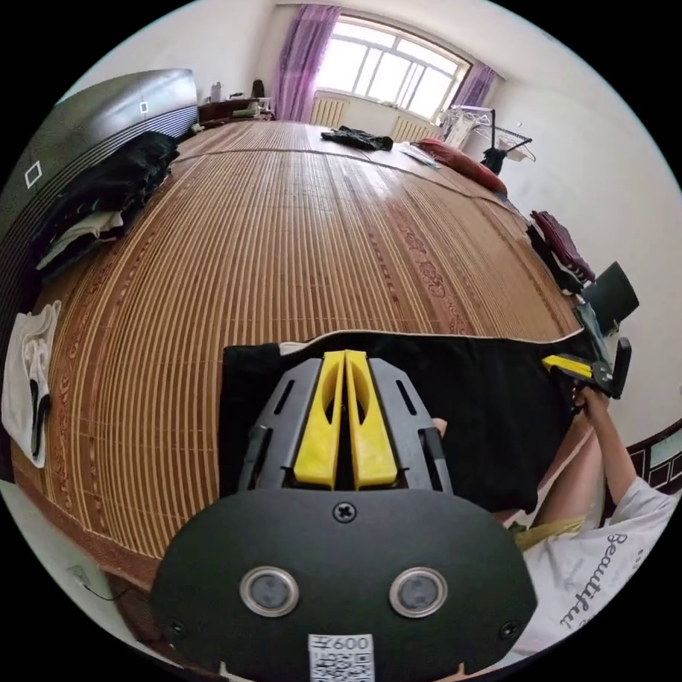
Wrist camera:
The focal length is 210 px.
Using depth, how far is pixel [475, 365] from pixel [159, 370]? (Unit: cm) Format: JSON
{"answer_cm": 65.9}
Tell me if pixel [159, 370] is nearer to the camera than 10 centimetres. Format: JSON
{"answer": false}
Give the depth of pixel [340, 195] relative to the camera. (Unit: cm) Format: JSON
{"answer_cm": 69.5}
